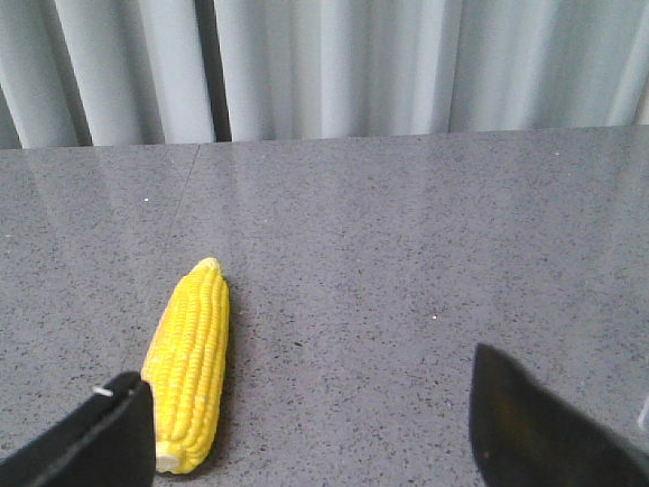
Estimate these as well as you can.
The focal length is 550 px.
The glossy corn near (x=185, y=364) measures 0.047 m across.
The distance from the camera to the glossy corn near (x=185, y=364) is 0.328 m.
